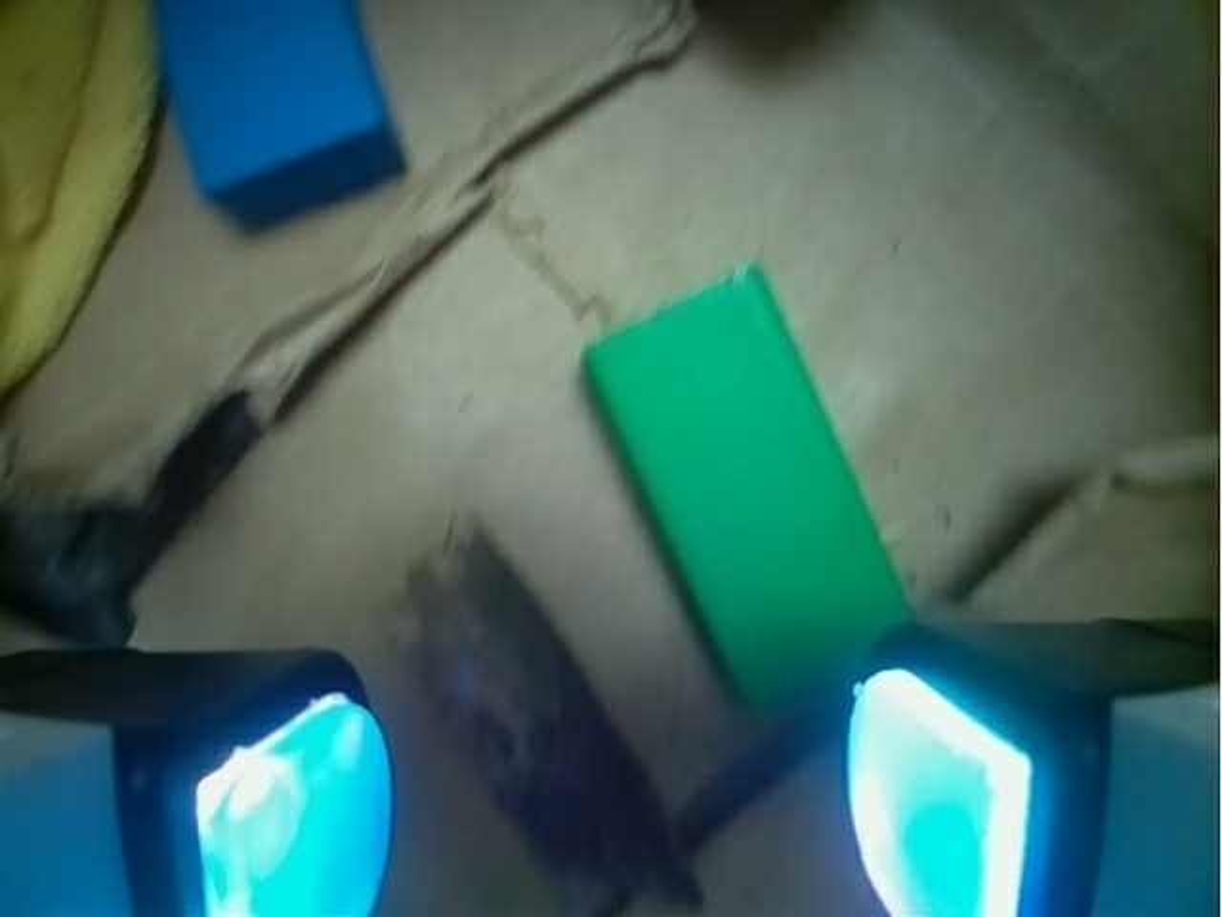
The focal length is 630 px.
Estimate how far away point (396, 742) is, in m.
0.105
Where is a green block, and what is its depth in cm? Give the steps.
Pixel: (707, 396)
Edge pixels: (666, 308), (835, 676)
Apparent size = sqrt((835 - 666)**2 + (676 - 308)**2) = 405 px
Physical size ~ 6.1 cm
Depth = focal length * physical size / apparent size = 630 * 6.1 / 405 = 9.5 cm
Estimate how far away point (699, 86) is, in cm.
10.2
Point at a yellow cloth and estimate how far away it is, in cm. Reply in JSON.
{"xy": [79, 58], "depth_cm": 8.8}
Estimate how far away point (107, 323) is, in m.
0.098
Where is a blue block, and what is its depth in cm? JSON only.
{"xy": [281, 113], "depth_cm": 8.6}
